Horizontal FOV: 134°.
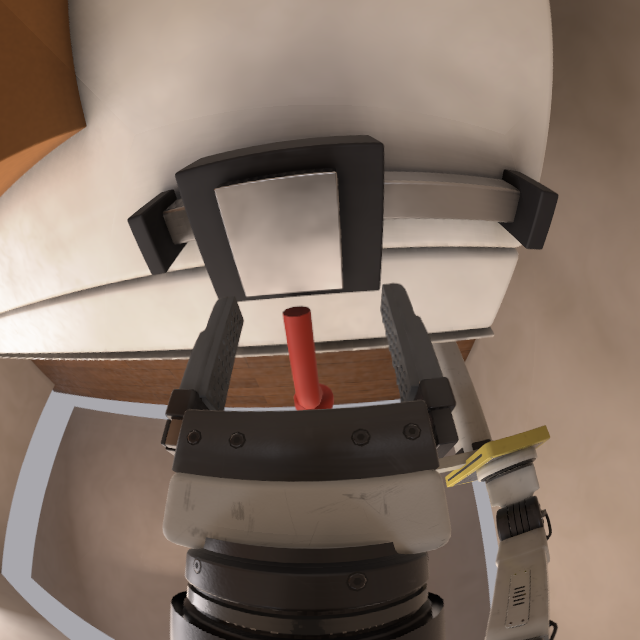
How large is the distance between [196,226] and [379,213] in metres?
0.103

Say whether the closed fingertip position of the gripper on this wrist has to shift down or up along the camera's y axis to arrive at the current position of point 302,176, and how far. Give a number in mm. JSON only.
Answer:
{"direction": "up", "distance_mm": 58}

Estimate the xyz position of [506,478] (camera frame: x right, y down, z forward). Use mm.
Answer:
(372, 316, 393)

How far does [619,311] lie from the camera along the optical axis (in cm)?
52.8

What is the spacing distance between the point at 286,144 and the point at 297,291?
0.086 m

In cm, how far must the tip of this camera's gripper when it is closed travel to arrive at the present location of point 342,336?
18.6

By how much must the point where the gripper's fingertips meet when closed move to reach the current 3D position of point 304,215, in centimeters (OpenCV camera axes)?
(-0.2, -4.3, -0.1)

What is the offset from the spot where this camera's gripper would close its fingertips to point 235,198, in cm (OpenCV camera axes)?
(-3.6, -5.1, -0.9)

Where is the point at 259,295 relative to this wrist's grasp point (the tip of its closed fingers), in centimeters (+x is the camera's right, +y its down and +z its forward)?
(-3.2, -0.7, 3.5)

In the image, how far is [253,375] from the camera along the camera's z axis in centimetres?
193.7

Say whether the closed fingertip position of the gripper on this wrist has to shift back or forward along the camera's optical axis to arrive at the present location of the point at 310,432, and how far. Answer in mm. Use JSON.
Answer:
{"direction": "back", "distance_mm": 65}

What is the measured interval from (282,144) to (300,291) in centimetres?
8.7

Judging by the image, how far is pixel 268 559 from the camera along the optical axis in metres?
0.036

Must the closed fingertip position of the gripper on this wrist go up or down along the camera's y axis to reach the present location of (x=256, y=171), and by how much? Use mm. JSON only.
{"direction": "up", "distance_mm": 66}

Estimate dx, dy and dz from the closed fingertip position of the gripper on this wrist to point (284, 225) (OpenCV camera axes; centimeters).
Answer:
(-1.3, -4.0, 0.3)

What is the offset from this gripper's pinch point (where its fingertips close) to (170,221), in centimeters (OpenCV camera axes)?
(-10.7, -6.6, 4.6)

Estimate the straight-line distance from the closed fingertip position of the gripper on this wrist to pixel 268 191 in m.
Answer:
0.057

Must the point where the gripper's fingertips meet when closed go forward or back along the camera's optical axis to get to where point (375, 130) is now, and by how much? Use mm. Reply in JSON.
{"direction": "forward", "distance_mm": 31}

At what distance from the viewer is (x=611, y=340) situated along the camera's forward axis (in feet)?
1.870

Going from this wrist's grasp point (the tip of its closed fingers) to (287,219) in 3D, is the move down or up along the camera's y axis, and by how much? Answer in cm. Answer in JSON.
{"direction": "up", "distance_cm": 4.2}
